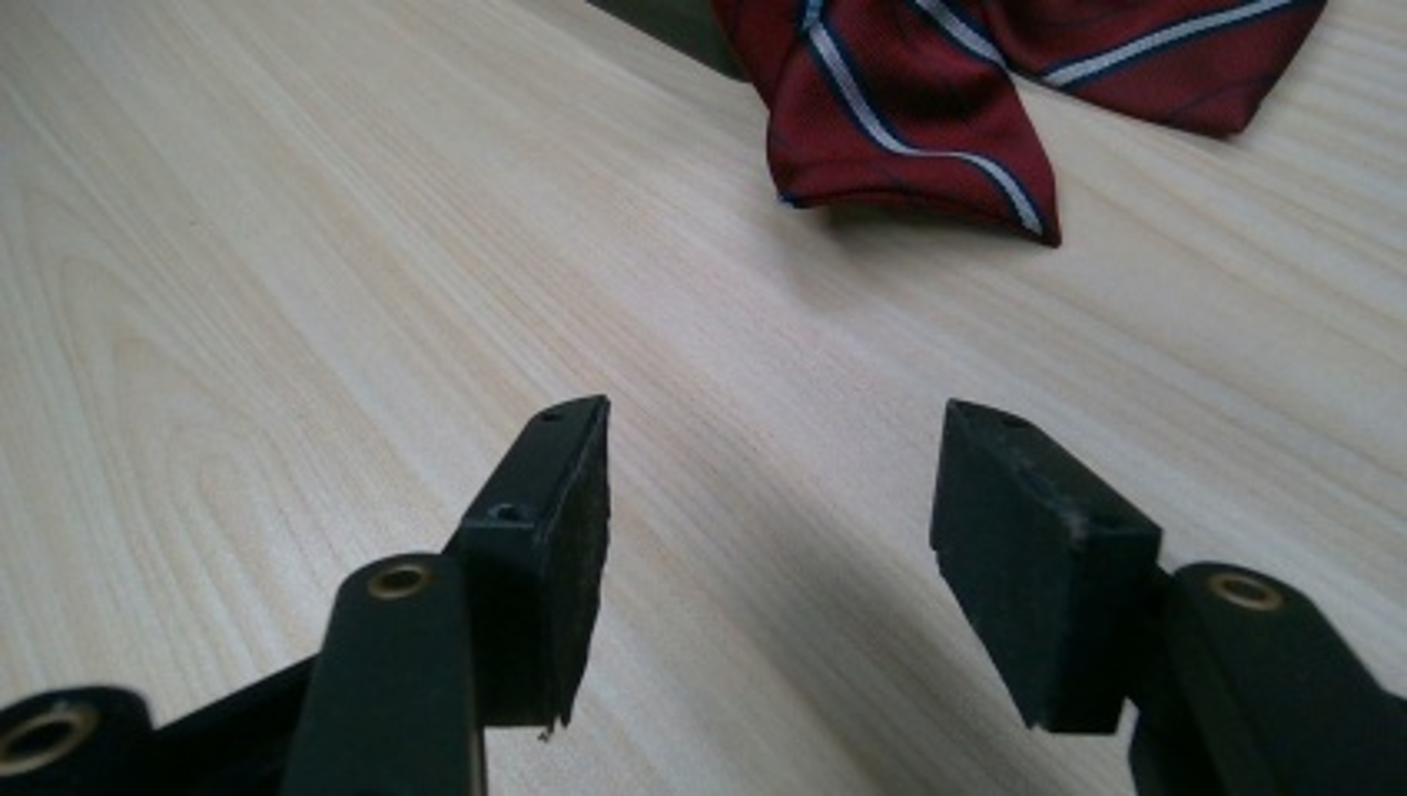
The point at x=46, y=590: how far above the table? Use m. 0.000 meters
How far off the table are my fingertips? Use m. 0.031 meters
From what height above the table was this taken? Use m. 0.136 meters
